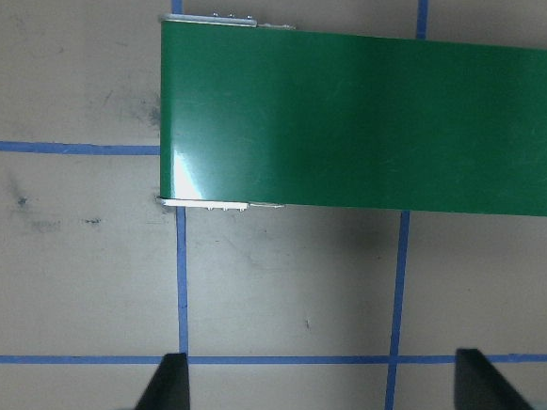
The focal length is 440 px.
(1) Could you figure out which of the spot at pixel (169, 146) and the spot at pixel (243, 345) is farther away? Answer in a sentence.
Solution: As for the spot at pixel (169, 146) and the spot at pixel (243, 345), the farther away is the spot at pixel (243, 345).
(2) Could you figure out which of the spot at pixel (93, 256) and the spot at pixel (500, 140) is farther away? Answer in a sentence.
Solution: As for the spot at pixel (93, 256) and the spot at pixel (500, 140), the farther away is the spot at pixel (93, 256).
(3) Could you figure out which of the spot at pixel (13, 284) and the spot at pixel (343, 85) is farther away? Answer in a sentence.
Solution: As for the spot at pixel (13, 284) and the spot at pixel (343, 85), the farther away is the spot at pixel (13, 284).
(4) Determine the distance from the spot at pixel (500, 140) to the spot at pixel (343, 85). Report lengths in meters. Answer in a sentence.
Solution: The real-world distance between the spot at pixel (500, 140) and the spot at pixel (343, 85) is approximately 0.152 metres.
